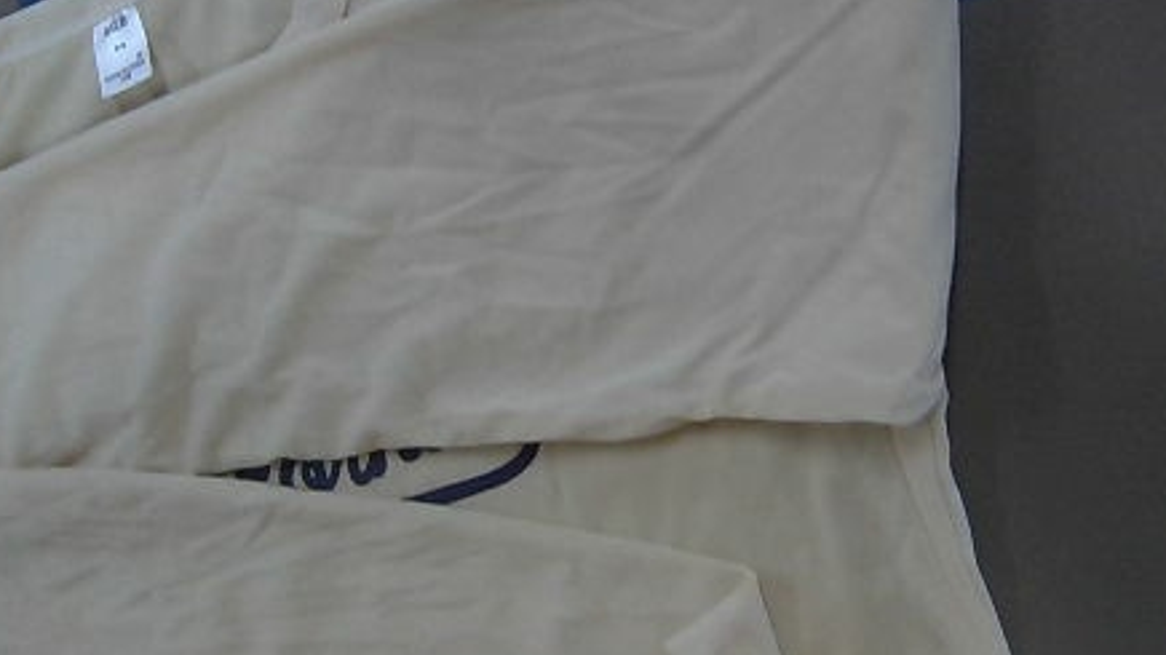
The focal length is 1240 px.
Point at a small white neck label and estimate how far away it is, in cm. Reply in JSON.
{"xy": [121, 46], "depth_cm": 39.8}
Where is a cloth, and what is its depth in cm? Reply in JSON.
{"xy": [538, 126], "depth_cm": 35.7}
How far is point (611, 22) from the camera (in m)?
0.35
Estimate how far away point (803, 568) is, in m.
0.34
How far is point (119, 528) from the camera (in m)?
0.41
